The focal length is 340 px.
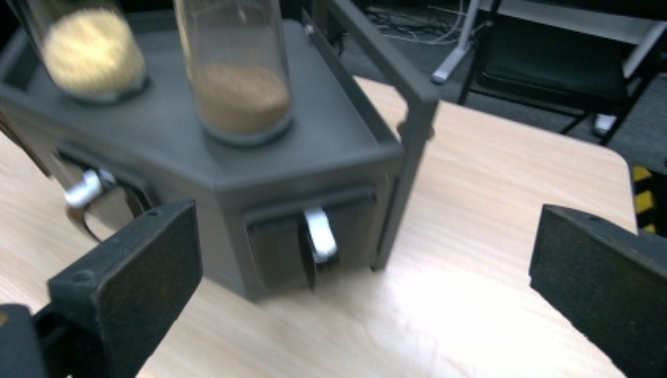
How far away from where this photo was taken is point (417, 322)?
24.6cm

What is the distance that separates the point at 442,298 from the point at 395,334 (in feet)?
0.156

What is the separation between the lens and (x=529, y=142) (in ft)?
1.262

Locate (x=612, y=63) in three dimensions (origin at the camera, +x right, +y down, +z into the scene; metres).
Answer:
(1.034, -0.462, 1.255)

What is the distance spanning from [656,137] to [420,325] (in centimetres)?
208.7

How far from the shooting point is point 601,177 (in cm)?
34.6

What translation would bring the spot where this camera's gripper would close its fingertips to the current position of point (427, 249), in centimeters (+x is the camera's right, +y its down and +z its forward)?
(7.0, 4.5, 17.5)

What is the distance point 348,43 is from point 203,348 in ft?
8.120

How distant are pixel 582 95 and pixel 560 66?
0.506 feet

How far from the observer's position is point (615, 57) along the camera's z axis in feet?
4.229

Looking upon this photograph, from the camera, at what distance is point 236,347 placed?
0.770 ft

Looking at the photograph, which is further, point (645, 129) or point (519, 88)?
point (645, 129)

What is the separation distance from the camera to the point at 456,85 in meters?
2.069

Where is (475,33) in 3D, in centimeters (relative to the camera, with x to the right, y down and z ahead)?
(103.3, -111.8, 245.7)

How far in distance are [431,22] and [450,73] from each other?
30.56 inches

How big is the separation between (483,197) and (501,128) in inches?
4.78

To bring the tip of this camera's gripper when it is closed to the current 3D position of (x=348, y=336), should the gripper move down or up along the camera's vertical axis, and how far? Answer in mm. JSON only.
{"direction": "down", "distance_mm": 98}

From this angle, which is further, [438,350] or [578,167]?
[578,167]

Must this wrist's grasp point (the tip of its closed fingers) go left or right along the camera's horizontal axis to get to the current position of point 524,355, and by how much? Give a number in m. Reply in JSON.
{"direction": "right", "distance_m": 0.121}

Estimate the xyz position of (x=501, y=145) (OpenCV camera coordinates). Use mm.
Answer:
(188, -48, 381)

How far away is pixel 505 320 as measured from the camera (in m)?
0.247

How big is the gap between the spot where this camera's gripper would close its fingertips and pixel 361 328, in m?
0.163

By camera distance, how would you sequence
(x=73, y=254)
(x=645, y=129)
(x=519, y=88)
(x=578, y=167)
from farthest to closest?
(x=645, y=129) > (x=519, y=88) > (x=578, y=167) > (x=73, y=254)

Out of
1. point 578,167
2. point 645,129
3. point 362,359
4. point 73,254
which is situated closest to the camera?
point 362,359

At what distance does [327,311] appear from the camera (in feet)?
0.831

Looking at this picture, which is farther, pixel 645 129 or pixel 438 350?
pixel 645 129

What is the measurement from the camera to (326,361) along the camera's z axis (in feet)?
0.753
